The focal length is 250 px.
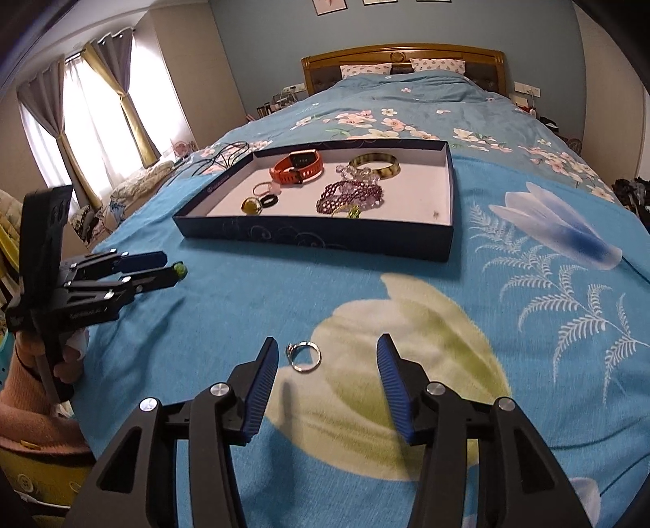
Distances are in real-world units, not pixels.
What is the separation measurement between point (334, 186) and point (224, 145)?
3.526 feet

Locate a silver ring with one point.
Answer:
(293, 350)

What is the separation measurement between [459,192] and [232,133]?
4.375 feet

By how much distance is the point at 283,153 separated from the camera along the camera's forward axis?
0.341 meters

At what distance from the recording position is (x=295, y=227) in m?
0.191

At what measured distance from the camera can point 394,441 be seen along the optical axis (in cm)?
9.7

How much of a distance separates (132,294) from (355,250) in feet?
0.594

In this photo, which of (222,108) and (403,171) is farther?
(222,108)

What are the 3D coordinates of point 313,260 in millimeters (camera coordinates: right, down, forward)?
(-10, -16, 192)

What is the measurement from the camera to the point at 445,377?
0.366 ft

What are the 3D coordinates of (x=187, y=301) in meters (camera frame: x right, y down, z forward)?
(-0.122, 0.018, 0.194)

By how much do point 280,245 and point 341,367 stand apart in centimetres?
12.5

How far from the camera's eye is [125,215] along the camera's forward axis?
154.7cm

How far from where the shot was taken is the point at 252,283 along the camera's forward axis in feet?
0.626

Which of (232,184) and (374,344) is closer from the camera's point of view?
(374,344)

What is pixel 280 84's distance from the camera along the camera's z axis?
78.20 inches

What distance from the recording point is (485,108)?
2.714 ft
